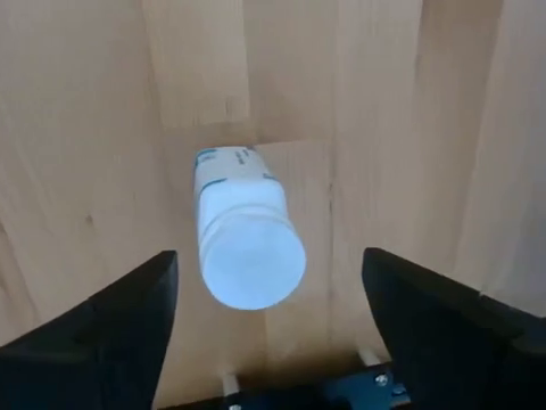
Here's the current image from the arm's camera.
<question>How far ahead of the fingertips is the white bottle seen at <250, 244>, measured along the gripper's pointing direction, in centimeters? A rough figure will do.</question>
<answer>2</answer>
